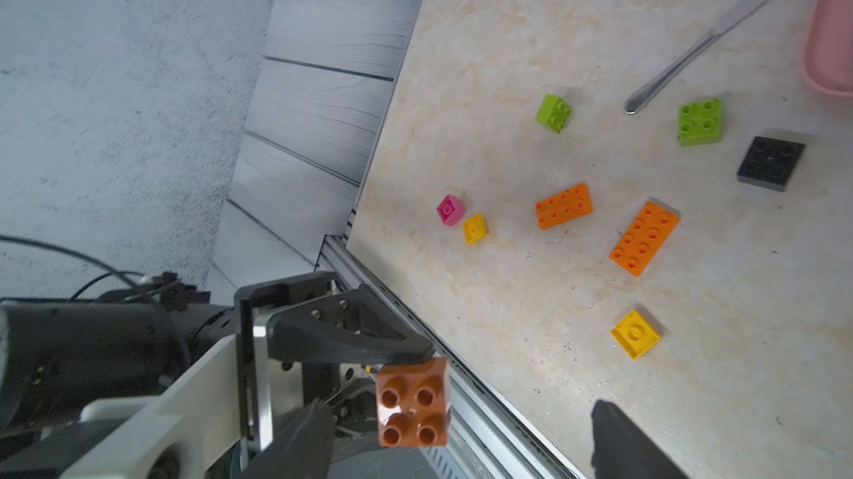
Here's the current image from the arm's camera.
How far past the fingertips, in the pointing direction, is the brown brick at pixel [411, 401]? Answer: 36 millimetres
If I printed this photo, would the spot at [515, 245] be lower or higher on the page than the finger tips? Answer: higher
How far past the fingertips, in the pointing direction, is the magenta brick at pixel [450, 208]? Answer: 380 millimetres
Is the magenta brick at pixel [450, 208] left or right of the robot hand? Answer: left
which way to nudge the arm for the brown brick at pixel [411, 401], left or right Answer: left
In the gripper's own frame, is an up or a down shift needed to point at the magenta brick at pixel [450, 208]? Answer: down
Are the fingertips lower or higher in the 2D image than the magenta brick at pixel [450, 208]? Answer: lower
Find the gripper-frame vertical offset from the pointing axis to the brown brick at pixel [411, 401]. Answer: 45 millimetres down
